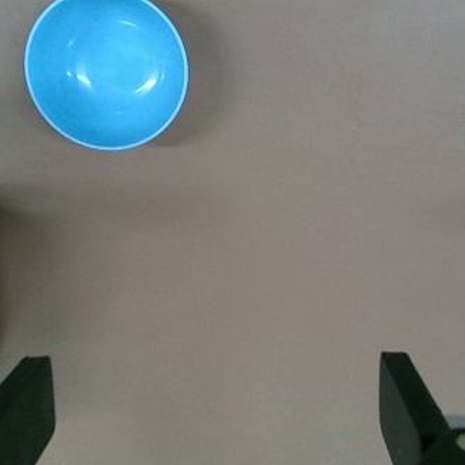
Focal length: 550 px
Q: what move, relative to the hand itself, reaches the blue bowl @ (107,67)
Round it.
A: Left: 12 cm, up: 11 cm, forward: 34 cm
